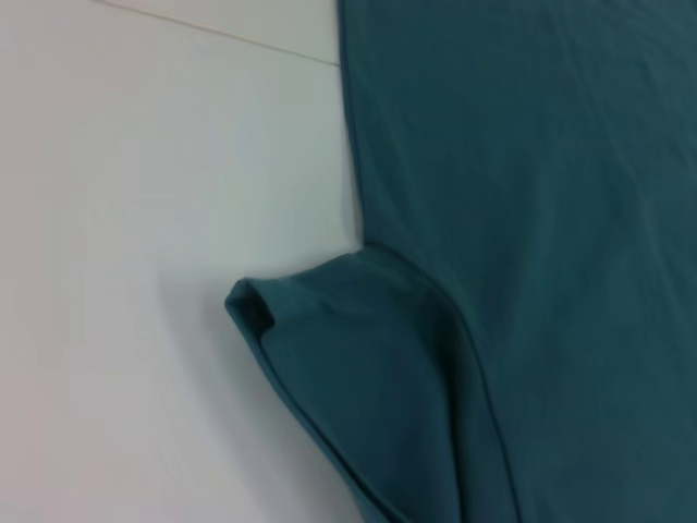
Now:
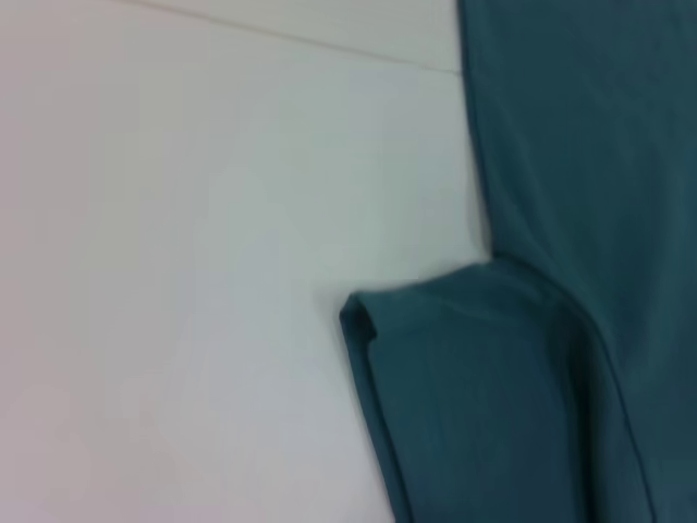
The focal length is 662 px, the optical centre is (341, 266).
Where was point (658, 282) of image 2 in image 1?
[521, 273]
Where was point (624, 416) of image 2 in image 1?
[487, 401]
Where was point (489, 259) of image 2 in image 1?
[360, 248]
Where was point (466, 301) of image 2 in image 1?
[337, 290]
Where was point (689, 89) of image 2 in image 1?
[556, 94]
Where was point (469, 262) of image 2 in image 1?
[342, 251]
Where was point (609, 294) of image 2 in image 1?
[476, 284]
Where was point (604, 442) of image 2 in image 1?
[468, 427]
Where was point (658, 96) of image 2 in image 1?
[527, 99]
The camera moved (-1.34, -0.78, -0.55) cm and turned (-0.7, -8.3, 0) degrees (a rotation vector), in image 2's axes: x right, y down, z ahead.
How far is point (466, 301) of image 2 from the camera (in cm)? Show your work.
In image 1: (337, 290)
Lens distortion: small
Without the rotation = (337, 290) rotated by (0.7, 8.3, 0) degrees = (433, 282)
Disparity in x = 433 − 466 = -33 px
Pixels from centre = 433 − 341 = 92 px
Depth = (focal length × move right − pixels from centre × move ahead) ÷ disparity = (662 × (-1.34) − 92 × (-0.55)) ÷ (-33) = (-887.08 − (-50.6)) ÷ (-33) = -836.48 ÷ (-33) = 25.3 cm
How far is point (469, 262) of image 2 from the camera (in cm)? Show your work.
In image 1: (342, 251)
Lens distortion: small
Without the rotation = (342, 251) rotated by (0.7, 8.3, 0) degrees = (439, 243)
Disparity in x = 439 − 469 = -30 px
Pixels from centre = 439 − 341 = 98 px
Depth = (focal length × move right − pixels from centre × move ahead) ÷ disparity = (662 × (-1.34) − 98 × (-0.55)) ÷ (-30) = (-887.08 − (-53.9)) ÷ (-30) = -833.18 ÷ (-30) = 27.8 cm
